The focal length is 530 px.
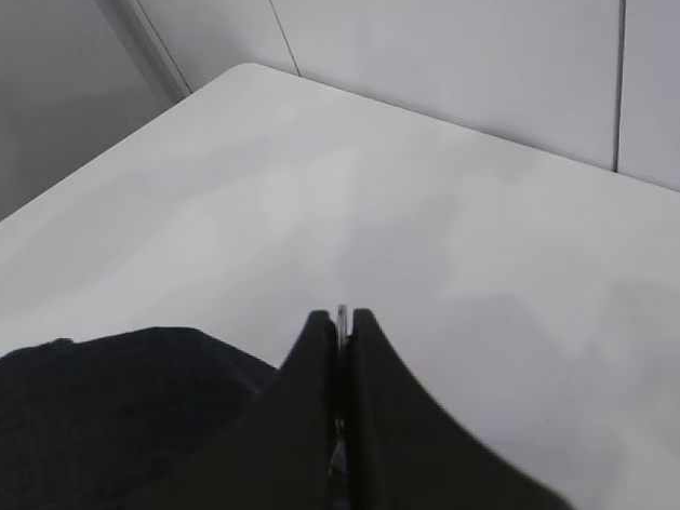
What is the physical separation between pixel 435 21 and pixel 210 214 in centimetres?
26.7

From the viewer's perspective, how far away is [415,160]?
1.522 ft

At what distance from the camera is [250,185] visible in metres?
0.524

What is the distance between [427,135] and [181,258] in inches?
9.87

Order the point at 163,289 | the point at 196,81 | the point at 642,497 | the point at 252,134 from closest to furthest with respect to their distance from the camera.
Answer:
1. the point at 642,497
2. the point at 163,289
3. the point at 252,134
4. the point at 196,81

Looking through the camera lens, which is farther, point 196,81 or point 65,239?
point 196,81

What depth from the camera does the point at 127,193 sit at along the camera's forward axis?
593 millimetres

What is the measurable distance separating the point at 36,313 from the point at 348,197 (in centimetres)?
30.7

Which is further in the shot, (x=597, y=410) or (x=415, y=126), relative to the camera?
(x=415, y=126)

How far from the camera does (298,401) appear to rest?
82mm

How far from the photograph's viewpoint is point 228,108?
654 mm

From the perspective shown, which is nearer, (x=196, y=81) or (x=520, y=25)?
(x=520, y=25)

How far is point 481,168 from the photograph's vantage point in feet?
1.410

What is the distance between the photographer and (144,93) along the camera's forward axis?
3.171 feet

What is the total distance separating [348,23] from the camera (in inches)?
19.47

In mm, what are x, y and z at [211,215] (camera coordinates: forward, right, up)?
(511, -124, 38)

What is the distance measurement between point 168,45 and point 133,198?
1.460ft

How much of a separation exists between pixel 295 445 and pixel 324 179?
1.413ft

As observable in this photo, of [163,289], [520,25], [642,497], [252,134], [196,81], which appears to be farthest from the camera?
[196,81]

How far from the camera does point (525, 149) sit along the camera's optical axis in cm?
42.7

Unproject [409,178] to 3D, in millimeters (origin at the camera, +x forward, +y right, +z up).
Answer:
(451, 59, 65)

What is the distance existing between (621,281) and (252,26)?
51.1 centimetres

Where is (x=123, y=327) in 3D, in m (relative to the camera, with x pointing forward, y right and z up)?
(0.445, -0.179, -0.060)
